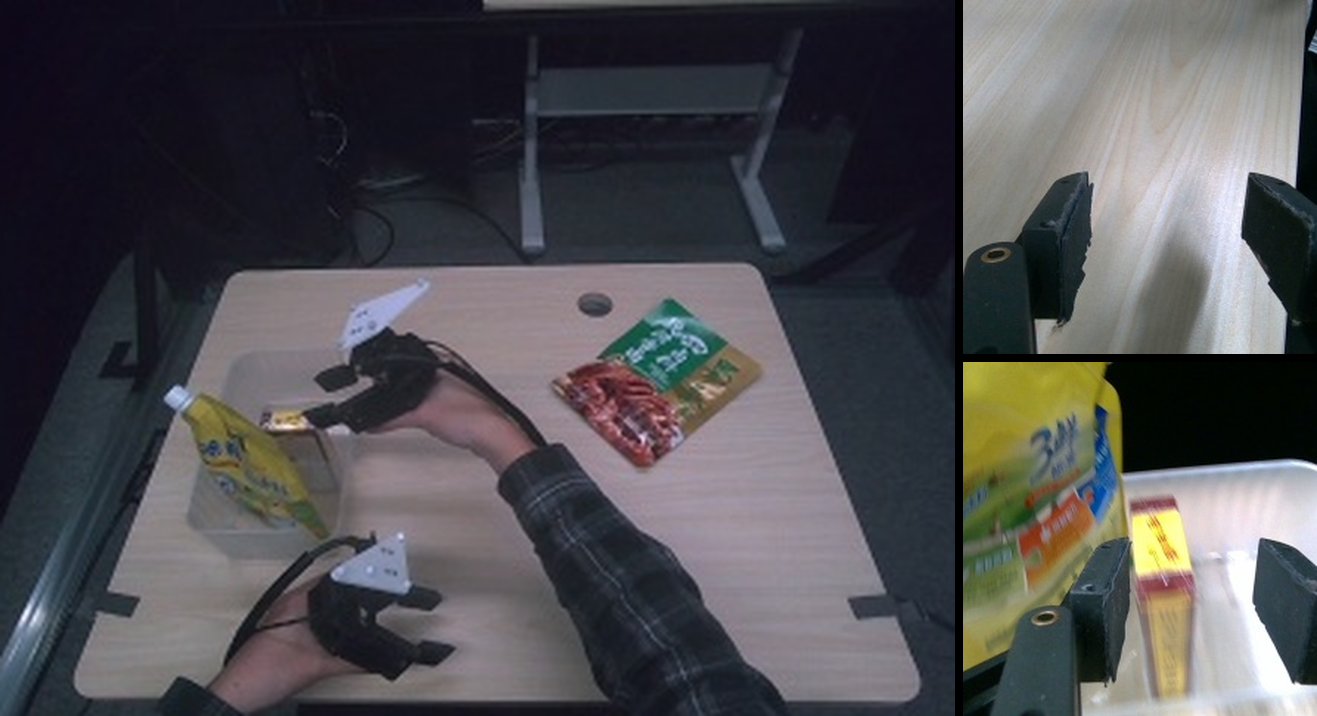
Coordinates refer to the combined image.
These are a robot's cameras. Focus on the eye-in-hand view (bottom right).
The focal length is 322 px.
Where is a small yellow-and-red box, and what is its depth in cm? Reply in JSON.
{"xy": [1162, 598], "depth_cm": 12.8}
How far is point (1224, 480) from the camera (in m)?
0.235
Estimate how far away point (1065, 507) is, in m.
0.161
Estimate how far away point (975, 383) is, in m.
0.094
